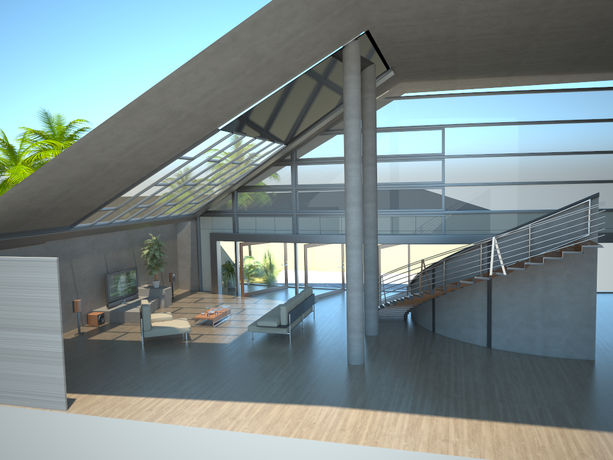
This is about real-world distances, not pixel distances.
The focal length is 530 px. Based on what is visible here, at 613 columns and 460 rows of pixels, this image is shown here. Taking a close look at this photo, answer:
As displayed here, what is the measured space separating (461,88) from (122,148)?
40.5ft

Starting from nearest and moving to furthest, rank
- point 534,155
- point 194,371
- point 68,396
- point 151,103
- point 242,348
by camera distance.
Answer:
point 151,103 < point 68,396 < point 194,371 < point 242,348 < point 534,155

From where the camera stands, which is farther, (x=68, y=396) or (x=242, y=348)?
(x=242, y=348)

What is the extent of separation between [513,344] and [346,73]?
23.6ft

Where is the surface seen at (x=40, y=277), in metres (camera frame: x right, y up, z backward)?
(-4.70, -0.84, -9.38)

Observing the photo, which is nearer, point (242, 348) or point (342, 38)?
point (342, 38)

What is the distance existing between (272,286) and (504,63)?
35.9 ft

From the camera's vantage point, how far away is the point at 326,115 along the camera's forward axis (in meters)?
15.9

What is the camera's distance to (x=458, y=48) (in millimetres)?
12690

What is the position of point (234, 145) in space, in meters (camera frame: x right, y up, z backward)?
(-1.87, 2.20, -13.78)

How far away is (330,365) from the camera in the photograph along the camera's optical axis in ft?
38.1

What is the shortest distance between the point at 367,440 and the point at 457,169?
10846mm

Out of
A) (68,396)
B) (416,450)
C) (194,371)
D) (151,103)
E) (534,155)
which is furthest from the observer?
(534,155)

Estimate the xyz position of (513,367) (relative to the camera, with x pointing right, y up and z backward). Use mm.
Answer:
(4386, -2905, -11226)

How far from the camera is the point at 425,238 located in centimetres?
1697

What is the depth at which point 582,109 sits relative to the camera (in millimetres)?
16342

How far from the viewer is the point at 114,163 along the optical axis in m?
10.8

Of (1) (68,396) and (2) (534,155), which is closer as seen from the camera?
(1) (68,396)

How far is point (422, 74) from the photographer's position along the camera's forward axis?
616 inches

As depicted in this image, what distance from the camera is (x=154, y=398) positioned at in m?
9.98

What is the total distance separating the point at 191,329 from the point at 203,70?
822 centimetres

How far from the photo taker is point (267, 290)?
782 inches

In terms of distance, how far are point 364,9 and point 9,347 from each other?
353 inches
